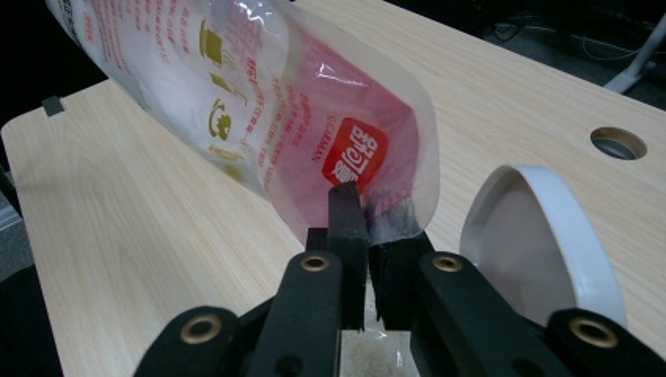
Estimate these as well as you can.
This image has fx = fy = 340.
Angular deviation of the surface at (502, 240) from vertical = 1 degree
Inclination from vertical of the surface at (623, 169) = 90 degrees
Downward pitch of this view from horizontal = 51 degrees
